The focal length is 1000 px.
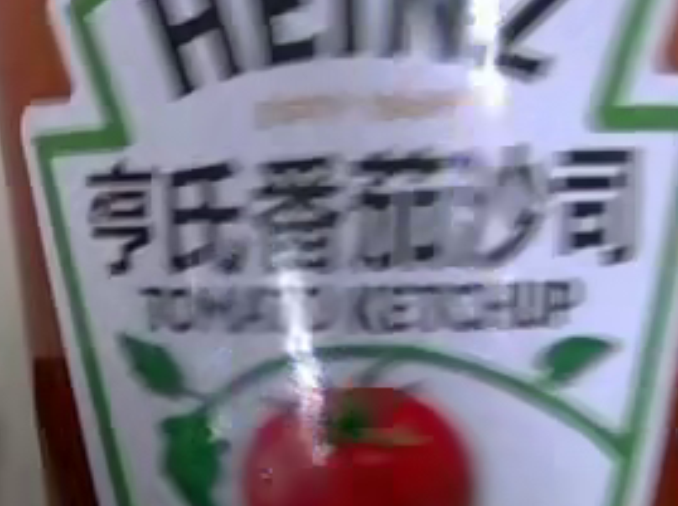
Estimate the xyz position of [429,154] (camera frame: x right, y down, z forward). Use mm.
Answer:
(6, -7, 74)

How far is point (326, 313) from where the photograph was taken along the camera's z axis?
0.220 ft

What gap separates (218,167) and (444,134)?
16mm

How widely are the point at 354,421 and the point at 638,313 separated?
0.021 meters

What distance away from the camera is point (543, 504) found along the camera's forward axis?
7.0 centimetres

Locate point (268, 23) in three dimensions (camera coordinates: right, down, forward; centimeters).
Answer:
(-0.5, -1.5, 6.4)

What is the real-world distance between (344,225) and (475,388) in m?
0.015

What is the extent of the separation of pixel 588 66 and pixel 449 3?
0.033 feet

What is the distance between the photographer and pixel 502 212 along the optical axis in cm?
7.1

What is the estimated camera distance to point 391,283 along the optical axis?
67 millimetres

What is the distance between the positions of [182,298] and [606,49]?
32mm

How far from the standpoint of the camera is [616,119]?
0.223ft

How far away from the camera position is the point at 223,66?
6.5 centimetres

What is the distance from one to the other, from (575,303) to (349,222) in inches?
0.67

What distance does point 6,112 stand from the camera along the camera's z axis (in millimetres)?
72

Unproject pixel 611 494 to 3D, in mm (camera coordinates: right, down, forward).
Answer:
(19, 17, 71)

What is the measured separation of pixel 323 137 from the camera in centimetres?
6.5

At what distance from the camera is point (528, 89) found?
6.6cm
